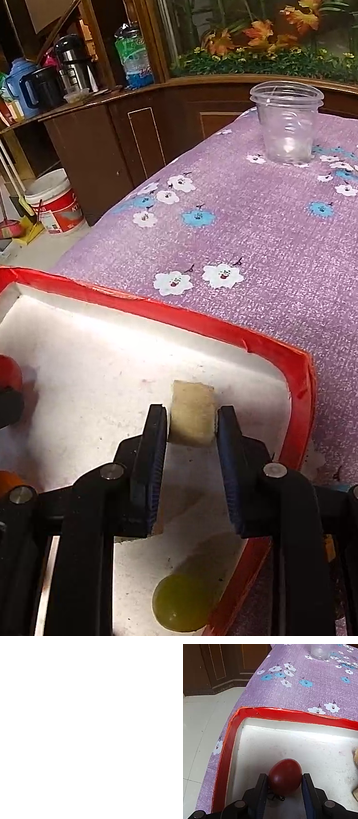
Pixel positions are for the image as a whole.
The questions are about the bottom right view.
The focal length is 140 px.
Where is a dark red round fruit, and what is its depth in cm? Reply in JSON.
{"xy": [285, 774], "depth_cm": 10.9}
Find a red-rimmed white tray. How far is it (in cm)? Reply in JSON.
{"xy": [304, 714], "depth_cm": 15.0}
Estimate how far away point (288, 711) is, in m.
0.147
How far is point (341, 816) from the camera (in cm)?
6.5
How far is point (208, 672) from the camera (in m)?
1.064
